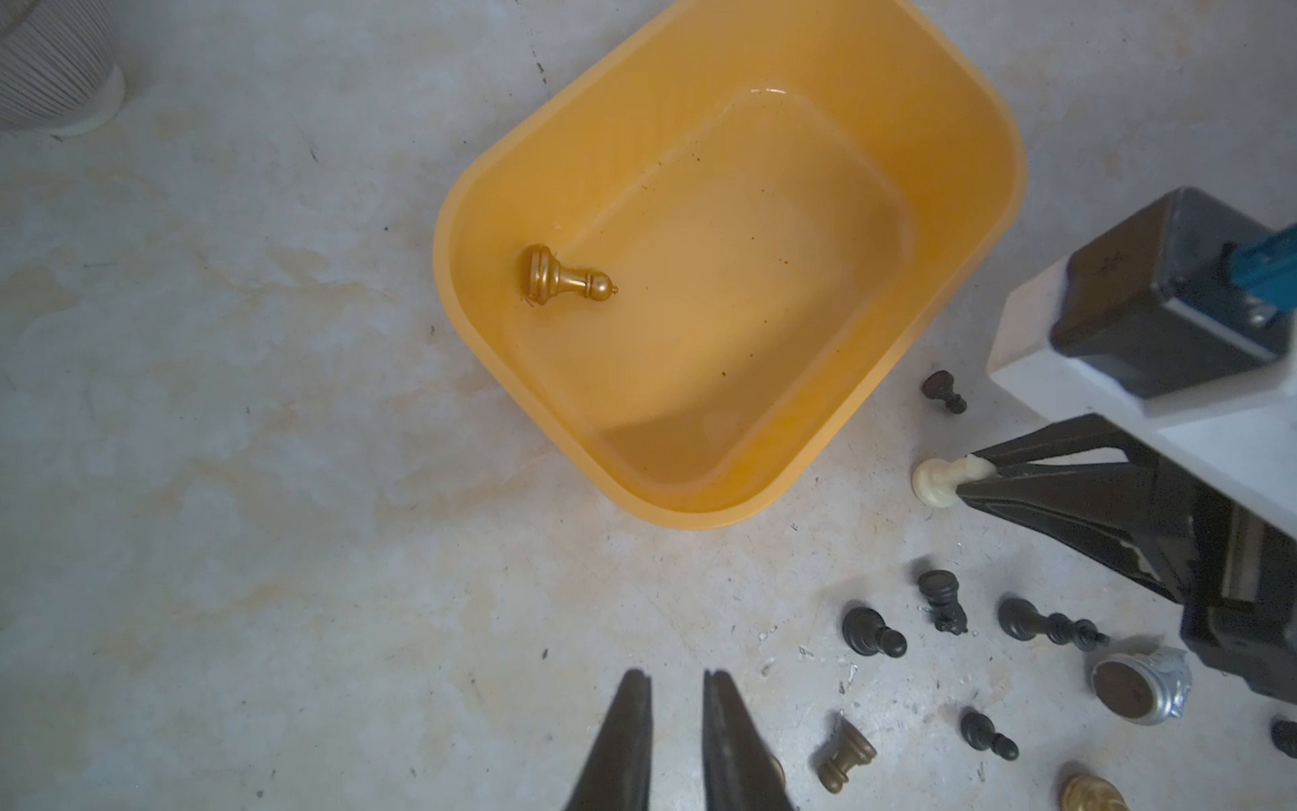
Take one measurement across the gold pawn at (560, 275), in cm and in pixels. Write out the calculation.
Actual size ≈ 3.7 cm
Edge pixels: (529, 275), (606, 275)
Size in the image = 606 − 529 = 77 px
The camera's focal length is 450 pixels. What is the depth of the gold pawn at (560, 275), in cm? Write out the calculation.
Distance = focal length × actual size ÷ size in the image = 450 × 3.7 ÷ 77 = 21.6 cm
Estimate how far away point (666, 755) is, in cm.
20.3
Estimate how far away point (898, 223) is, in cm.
25.9
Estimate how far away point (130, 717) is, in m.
0.182
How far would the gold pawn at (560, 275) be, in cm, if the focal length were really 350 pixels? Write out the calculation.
Distance = focal length × actual size ÷ size in the image = 350 × 3.7 ÷ 77 = 16.8 cm
